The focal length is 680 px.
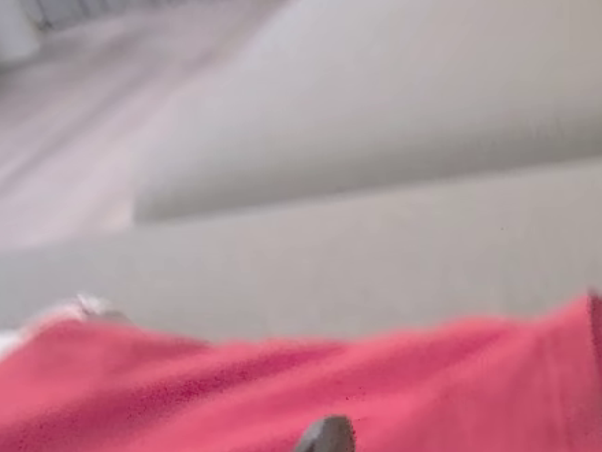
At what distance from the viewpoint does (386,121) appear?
670 mm

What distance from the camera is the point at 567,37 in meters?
0.734

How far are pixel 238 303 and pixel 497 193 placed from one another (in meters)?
0.168

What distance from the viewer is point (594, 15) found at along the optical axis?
0.800m

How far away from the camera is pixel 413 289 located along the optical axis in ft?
1.114

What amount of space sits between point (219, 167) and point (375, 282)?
383 millimetres

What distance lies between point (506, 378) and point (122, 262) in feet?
1.072

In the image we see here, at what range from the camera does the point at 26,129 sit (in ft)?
8.325

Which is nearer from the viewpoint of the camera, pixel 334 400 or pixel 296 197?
pixel 334 400

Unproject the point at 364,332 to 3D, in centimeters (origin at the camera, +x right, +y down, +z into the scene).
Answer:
(2.9, 4.9, 32.1)

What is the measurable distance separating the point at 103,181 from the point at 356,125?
4.314 feet

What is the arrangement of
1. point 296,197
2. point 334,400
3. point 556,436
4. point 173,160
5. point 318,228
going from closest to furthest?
point 556,436
point 334,400
point 318,228
point 296,197
point 173,160

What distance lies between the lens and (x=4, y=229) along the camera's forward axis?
1.783 metres

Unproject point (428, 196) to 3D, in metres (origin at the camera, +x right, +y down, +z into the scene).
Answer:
(0.081, -0.020, 0.442)

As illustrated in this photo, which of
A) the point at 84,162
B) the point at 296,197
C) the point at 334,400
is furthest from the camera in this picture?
the point at 84,162

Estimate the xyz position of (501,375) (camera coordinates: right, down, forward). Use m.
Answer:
(0.066, 0.049, 0.218)

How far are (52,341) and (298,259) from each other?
0.140 meters

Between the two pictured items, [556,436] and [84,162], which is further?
[84,162]

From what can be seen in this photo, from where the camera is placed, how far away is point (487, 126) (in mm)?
623

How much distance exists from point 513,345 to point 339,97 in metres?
0.537

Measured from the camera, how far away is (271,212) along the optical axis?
49.3 centimetres

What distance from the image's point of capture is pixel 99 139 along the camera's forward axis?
2.224 m

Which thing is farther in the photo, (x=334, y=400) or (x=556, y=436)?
(x=334, y=400)
